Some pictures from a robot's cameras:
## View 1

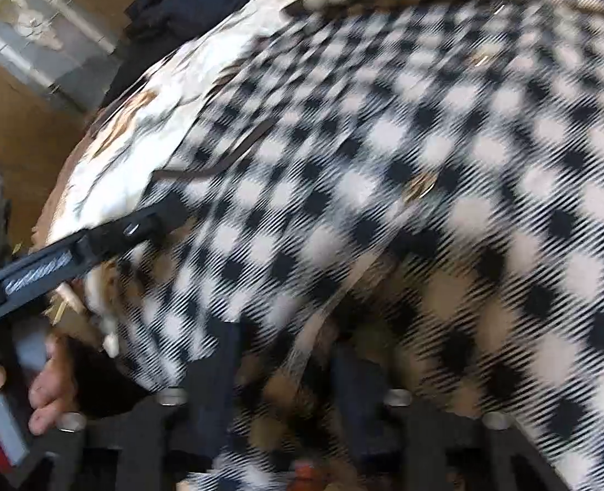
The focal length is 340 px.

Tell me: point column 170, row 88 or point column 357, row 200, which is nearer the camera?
Point column 357, row 200 is closer to the camera.
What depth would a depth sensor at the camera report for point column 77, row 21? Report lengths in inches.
I'd say 30.8 inches.
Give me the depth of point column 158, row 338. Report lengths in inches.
7.5 inches or so.
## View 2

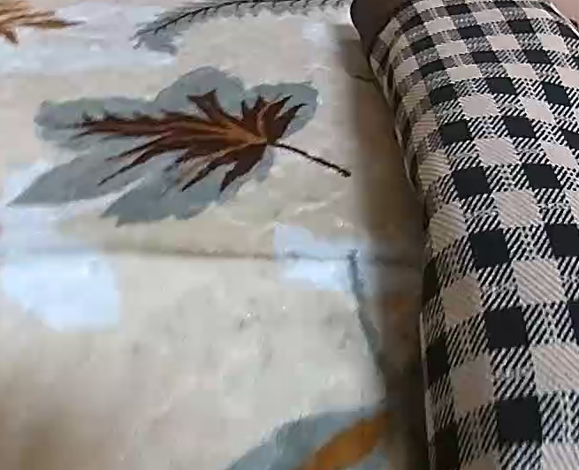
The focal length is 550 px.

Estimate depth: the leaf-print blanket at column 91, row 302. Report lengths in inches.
7.0 inches, roughly.
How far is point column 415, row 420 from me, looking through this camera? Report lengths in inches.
Its depth is about 6.8 inches.
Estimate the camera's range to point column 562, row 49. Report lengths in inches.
That's 9.1 inches.
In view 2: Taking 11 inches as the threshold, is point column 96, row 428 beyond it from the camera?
Nope.
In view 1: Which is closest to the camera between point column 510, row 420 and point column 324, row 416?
That's point column 510, row 420.
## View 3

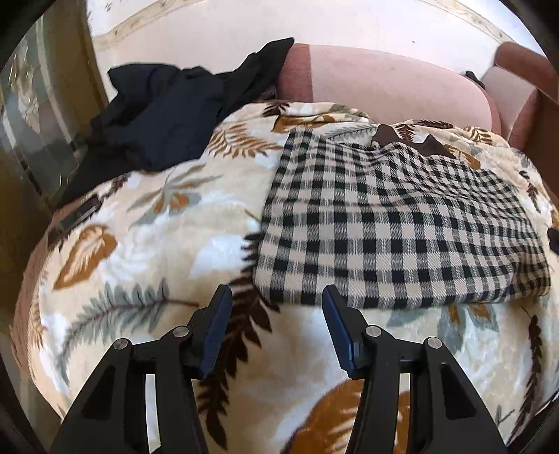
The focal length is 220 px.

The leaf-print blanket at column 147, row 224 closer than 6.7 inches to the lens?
Nope.
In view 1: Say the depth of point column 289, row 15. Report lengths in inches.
10.6 inches or so.
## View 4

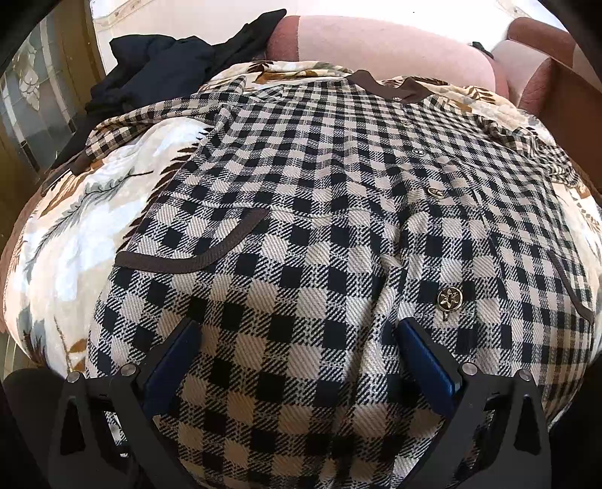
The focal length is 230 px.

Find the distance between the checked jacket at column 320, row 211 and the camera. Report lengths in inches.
Estimated at 5.9 inches.
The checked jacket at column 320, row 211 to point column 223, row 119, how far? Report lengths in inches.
~6.3 inches
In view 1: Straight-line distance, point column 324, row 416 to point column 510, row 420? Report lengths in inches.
I get 3.0 inches.
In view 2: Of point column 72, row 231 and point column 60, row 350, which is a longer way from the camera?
Point column 72, row 231.
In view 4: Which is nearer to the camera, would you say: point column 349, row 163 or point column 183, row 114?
Point column 349, row 163 is nearer the lens.
